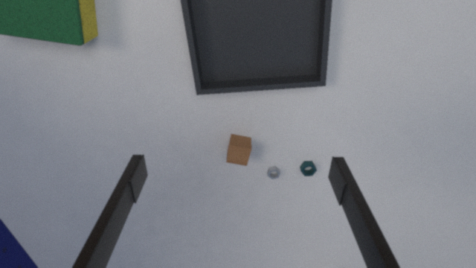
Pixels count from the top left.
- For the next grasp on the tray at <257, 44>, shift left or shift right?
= right
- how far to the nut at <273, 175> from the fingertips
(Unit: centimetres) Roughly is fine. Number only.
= 30
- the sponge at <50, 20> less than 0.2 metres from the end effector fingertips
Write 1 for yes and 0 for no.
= 0
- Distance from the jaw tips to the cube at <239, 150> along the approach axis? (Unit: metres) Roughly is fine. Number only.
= 0.20
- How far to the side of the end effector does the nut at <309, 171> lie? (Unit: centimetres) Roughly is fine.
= right 10
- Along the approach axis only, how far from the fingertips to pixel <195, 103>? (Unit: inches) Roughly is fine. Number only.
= 9
